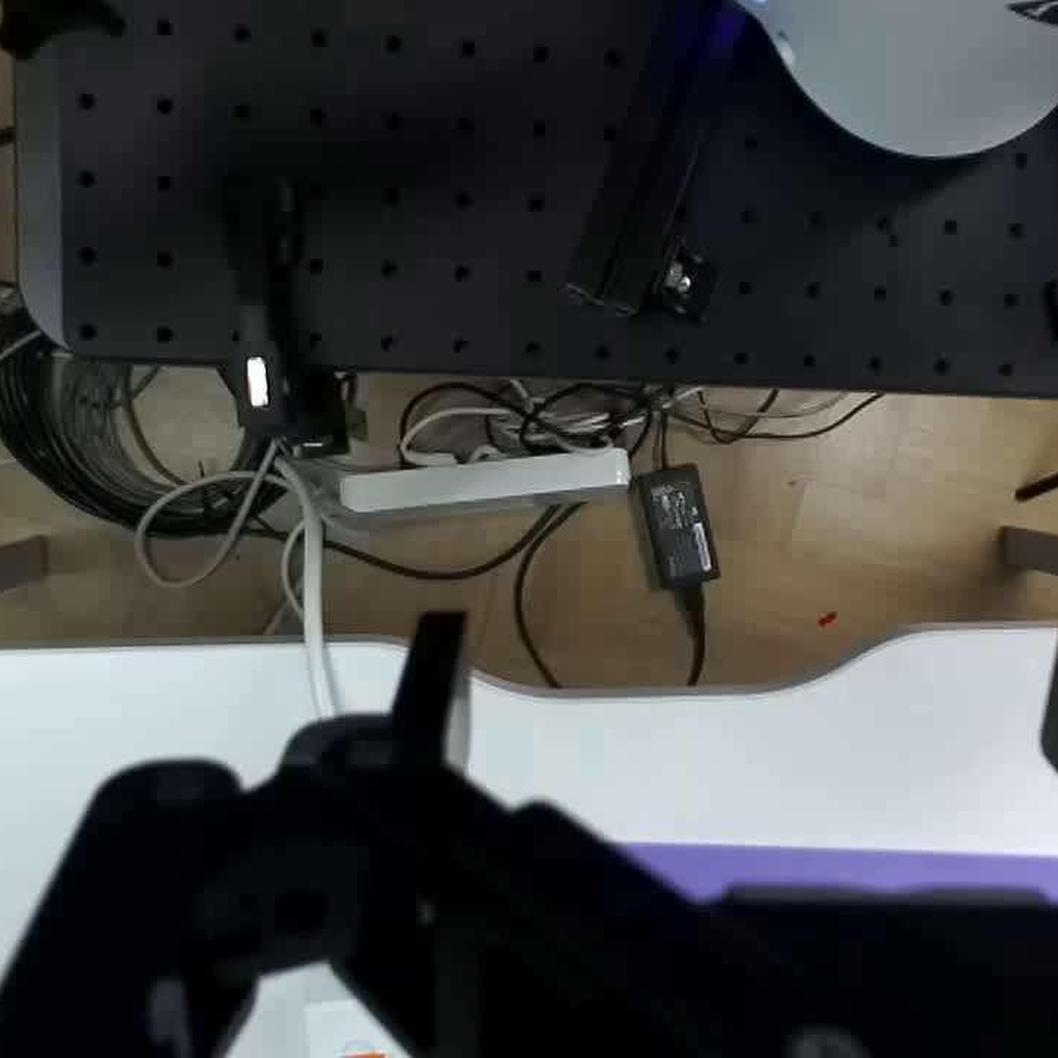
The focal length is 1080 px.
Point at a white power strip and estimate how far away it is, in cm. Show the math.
Pixel: (579, 475)
Edges: (342, 501), (631, 472)
Span in the image = √((631 - 342)² + (501 - 472)²) = 290 px
Physical span ≈ 30.5 cm
Depth = focal length · physical span / span in the image = 1080 · 30.5 / 290 = 113.6 cm
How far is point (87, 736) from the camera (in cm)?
50.1
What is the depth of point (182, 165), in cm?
44.1
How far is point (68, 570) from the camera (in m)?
1.169
